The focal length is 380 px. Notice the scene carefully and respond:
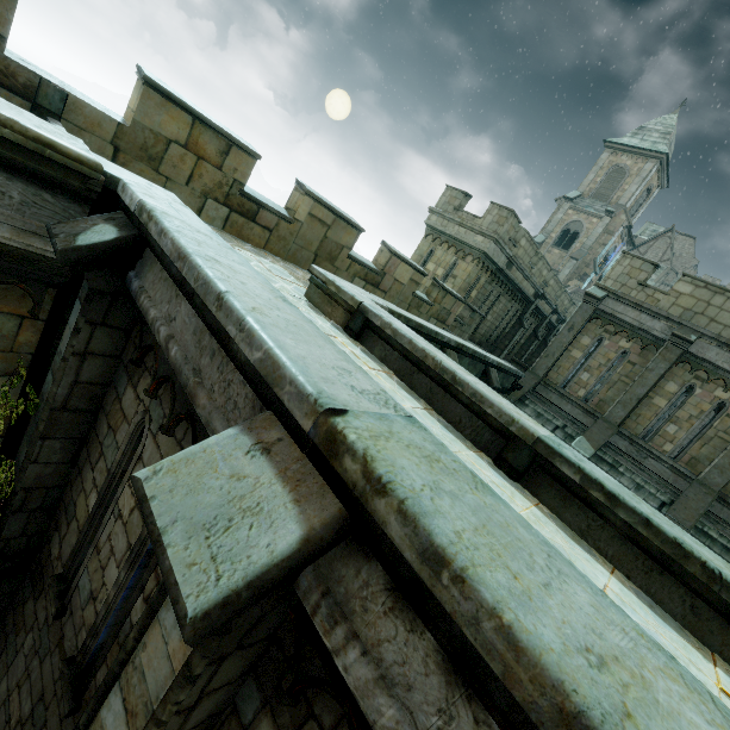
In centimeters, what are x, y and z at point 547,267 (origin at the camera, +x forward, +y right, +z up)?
(2191, 1039, 558)

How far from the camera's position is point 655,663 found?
1350 mm

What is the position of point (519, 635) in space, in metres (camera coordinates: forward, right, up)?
(1.11, 0.45, -0.78)

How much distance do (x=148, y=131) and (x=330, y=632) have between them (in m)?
8.40

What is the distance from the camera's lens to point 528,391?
1559cm

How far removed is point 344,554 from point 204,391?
1.51 metres

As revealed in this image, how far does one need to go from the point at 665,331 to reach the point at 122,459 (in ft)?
54.2

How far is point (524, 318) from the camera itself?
2387cm

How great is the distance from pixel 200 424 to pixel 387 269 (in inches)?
416

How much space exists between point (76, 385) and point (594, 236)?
41.9 meters

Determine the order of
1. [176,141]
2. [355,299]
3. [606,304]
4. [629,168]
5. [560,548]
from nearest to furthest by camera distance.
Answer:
[560,548], [355,299], [176,141], [606,304], [629,168]

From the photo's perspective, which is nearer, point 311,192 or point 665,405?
point 311,192

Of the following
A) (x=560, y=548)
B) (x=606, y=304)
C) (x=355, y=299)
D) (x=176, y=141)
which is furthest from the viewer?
(x=606, y=304)

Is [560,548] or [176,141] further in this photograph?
[176,141]

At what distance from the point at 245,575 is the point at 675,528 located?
430 cm

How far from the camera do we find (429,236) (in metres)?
19.6

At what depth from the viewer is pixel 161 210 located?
11.8 ft

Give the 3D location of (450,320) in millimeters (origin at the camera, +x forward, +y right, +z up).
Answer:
(16934, 3791, 1955)

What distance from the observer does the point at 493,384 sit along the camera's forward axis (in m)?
12.3

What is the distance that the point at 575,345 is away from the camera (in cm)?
1556

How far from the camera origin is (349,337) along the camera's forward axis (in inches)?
238

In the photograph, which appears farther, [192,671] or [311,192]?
[311,192]

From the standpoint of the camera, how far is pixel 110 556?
362 cm
